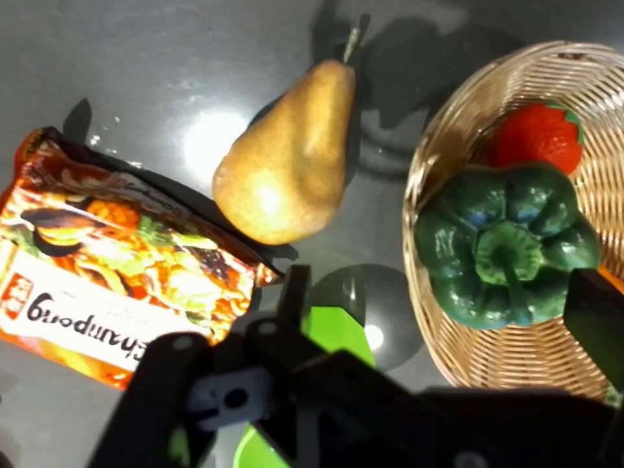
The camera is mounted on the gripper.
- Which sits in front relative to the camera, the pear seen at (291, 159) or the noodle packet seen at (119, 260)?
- The pear.
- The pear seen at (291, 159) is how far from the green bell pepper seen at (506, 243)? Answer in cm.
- 11 centimeters.
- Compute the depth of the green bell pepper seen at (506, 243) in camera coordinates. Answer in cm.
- 20 centimeters.
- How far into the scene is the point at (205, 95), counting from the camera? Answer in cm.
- 28 centimeters.
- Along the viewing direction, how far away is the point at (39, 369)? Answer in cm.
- 37 centimeters.
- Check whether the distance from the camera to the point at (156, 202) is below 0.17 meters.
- No.
